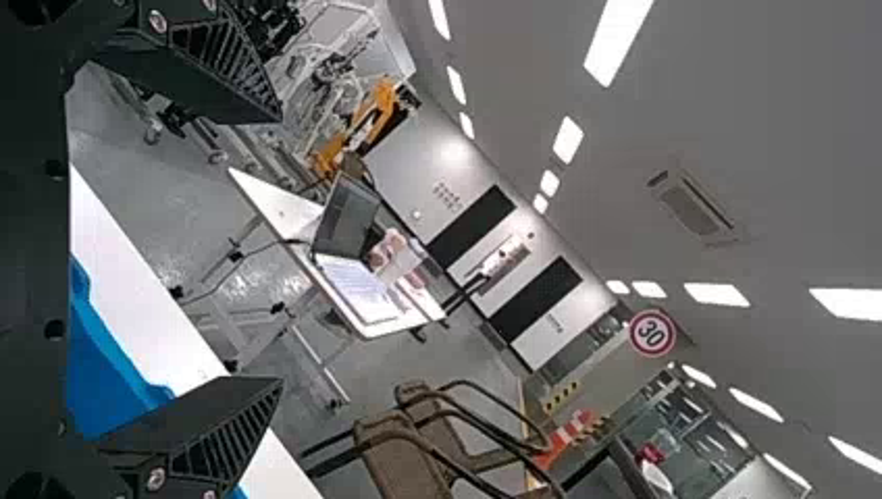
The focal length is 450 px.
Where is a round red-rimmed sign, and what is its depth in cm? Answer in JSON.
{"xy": [654, 333], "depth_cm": 455.5}
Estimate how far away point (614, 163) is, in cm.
472.6
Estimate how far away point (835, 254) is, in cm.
293.8
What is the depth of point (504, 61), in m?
5.076
